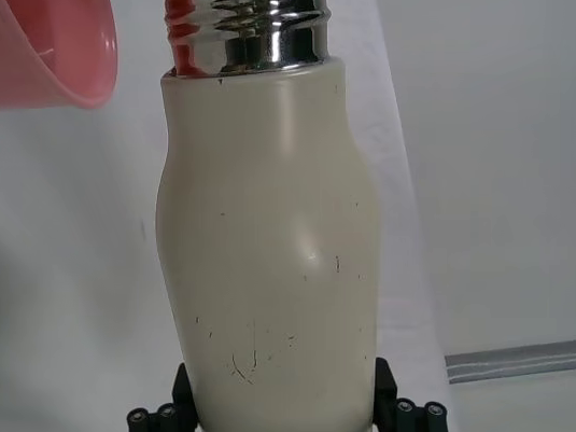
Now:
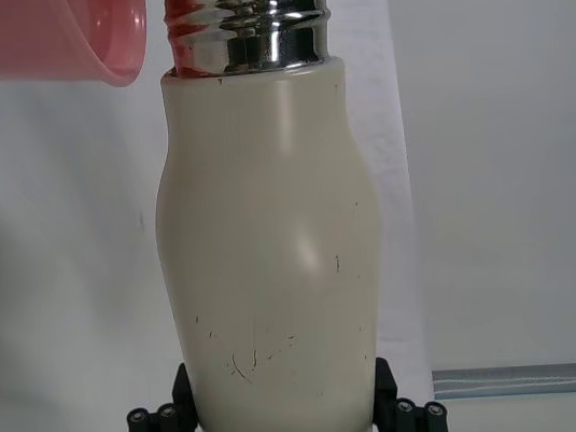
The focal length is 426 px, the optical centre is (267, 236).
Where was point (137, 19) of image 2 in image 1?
[107, 43]
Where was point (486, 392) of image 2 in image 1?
[503, 373]
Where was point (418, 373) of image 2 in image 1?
[430, 359]
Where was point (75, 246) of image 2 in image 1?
[77, 259]
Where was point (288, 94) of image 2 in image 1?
moved
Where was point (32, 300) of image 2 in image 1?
[37, 315]
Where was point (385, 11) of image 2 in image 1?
out of view
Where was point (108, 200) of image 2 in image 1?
[106, 212]
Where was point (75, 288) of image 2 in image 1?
[80, 300]
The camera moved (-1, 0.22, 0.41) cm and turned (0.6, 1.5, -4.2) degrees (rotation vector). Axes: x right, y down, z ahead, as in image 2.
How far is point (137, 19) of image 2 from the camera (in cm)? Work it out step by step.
Same point in image 1: (107, 43)
Lens distortion: small
With the camera's turn undone = (107, 43) rotated by (-0.6, -1.5, 4.2) degrees = (110, 35)
Disparity in x = 110 - 137 = -27 px
Pixels from centre = 110 - 267 = -157 px
Depth = (focal length · move right - pixels from centre · move ahead) / disparity = (426 · (-1) - (-157) · 0.41) / (-27) = (-426 - (-64.37)) / (-27) = -361.63 / (-27) = 13.4 cm
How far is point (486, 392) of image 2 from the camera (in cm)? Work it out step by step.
Same point in image 1: (503, 373)
Lens distortion: small
With the camera's turn undone = (503, 373) rotated by (-0.6, -1.5, 4.2) degrees = (479, 392)
Disparity in x = 479 - 486 = -7 px, too small to triangulate
Estimated depth ≈ 73.8 cm
